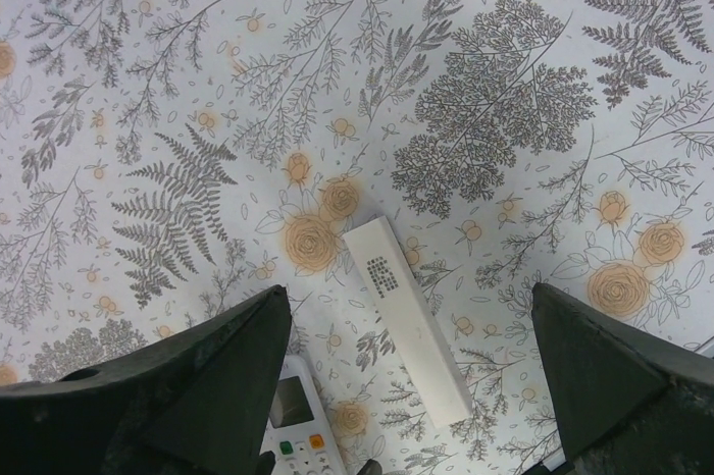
Tell me the actual length of the remote at (371, 242). (in centimetres) -> Physically, the remote at (371, 242) is about 14.9 centimeters in length.
Determine the physical width of the remote at (371, 242). (in centimetres) -> A gripper closing on the remote at (371, 242) needs an opening of about 3.2 centimeters.
What's the depth to the remote at (371, 242) (centimetres)? -> The depth at the remote at (371, 242) is 29.6 centimeters.
Next, the distance between the floral table cover at (584, 139) and the remote at (371, 242). (in centimetres) -> The vector from the floral table cover at (584, 139) to the remote at (371, 242) has a length of 15.6 centimeters.
